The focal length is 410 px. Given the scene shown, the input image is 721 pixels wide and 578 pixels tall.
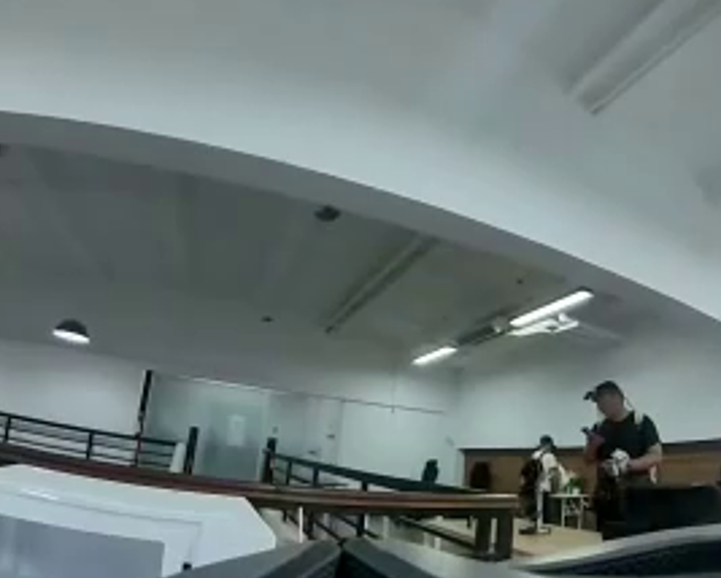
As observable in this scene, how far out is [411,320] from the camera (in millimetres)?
5663

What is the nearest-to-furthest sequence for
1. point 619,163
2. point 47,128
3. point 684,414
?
point 47,128 → point 619,163 → point 684,414

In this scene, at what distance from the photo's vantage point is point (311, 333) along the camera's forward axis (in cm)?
558.5

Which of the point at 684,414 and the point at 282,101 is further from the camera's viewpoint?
the point at 684,414

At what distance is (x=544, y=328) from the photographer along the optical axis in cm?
462.7

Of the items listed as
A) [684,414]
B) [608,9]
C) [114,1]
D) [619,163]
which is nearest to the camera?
[114,1]

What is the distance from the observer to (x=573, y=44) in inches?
91.91

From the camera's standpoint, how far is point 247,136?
4.981ft

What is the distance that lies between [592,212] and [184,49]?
2.223 m

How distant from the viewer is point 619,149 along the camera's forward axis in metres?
2.540

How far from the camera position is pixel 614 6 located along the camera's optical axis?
205.0cm

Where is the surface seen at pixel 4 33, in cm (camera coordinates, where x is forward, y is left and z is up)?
(133.2, 155.8, 121.0)

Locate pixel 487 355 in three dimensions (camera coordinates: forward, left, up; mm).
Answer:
(6371, -2040, -1035)

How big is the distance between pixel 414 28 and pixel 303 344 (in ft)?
13.691

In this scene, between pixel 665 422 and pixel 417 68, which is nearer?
pixel 417 68

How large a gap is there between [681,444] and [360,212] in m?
4.463

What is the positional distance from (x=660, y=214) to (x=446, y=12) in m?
1.921

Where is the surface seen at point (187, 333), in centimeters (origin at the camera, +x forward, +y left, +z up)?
(501.2, 224.5, -55.5)

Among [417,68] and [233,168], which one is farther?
[417,68]

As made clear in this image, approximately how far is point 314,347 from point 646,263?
164.14 inches

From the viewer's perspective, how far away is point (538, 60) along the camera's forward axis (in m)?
2.473

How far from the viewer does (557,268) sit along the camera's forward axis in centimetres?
208.0

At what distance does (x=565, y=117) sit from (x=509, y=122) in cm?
55.4
